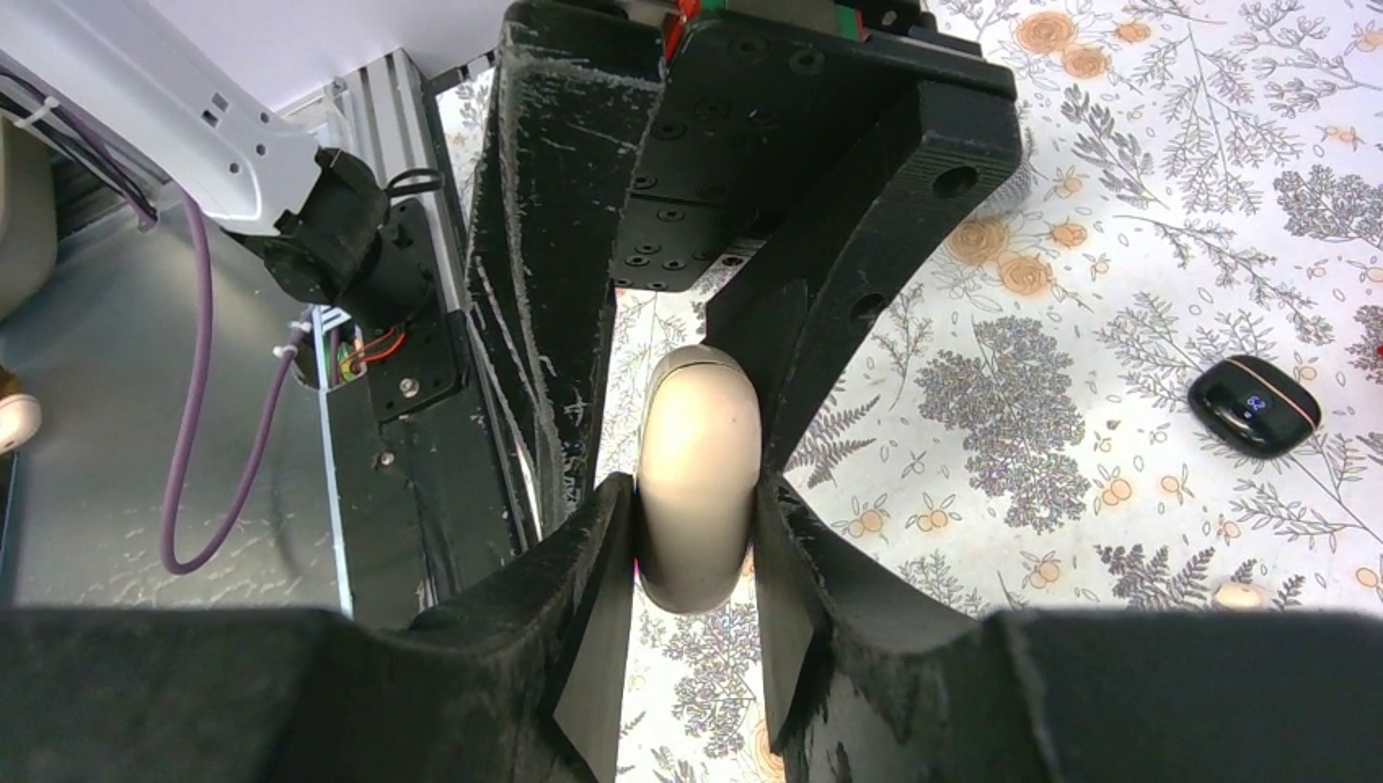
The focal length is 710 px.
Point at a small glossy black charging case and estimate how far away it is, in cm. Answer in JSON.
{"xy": [1251, 403], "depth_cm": 35.7}
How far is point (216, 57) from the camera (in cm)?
65.3
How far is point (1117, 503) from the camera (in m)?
0.374
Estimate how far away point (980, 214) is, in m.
0.447
